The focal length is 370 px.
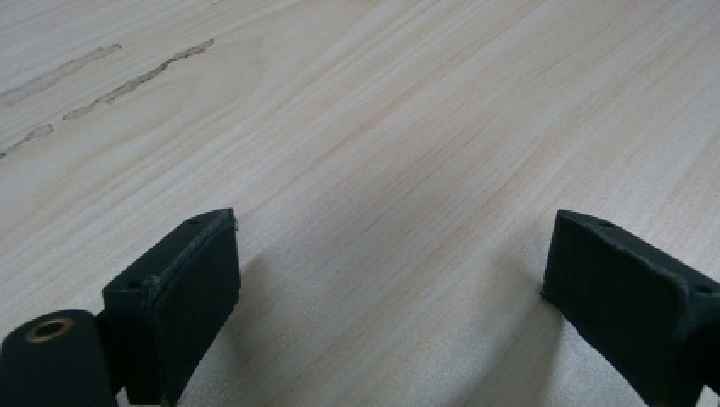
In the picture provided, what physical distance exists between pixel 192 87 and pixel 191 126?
0.75 inches

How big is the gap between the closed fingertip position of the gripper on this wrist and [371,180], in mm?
19

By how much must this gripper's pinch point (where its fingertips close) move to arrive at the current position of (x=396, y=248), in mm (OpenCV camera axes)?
(1, 6, -1)

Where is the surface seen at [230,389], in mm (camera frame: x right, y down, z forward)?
(-34, 48, 96)

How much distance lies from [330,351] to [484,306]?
1.78 inches

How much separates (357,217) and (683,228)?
103 mm

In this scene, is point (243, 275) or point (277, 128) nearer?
point (243, 275)

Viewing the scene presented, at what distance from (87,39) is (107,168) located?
70mm

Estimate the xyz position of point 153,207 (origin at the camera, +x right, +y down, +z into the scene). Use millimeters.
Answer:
(-67, 1, 119)

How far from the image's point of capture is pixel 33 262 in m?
0.111

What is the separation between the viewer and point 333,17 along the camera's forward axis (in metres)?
0.160

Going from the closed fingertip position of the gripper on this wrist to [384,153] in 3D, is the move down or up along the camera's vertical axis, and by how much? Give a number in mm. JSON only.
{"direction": "up", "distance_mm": 25}

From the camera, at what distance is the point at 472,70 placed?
146 mm

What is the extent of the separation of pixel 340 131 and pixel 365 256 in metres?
0.048

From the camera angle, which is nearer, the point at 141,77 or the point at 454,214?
the point at 454,214

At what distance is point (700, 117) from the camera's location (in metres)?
0.135

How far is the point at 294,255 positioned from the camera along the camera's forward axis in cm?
11.2

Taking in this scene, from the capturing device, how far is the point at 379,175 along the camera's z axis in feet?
0.407

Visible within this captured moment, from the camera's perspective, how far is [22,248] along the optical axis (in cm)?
11.3

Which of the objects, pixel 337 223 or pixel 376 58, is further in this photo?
pixel 376 58

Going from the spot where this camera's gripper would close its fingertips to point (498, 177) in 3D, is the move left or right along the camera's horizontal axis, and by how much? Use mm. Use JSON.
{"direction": "right", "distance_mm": 37}

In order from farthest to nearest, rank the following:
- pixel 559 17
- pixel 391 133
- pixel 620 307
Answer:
1. pixel 559 17
2. pixel 391 133
3. pixel 620 307

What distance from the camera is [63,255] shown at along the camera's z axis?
0.366 ft

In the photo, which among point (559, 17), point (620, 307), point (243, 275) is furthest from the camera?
point (559, 17)

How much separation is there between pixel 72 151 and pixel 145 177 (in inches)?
1.20

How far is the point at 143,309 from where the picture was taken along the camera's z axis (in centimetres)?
5.7

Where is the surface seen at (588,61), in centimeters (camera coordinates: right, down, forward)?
(9.2, -5.7, 14.8)
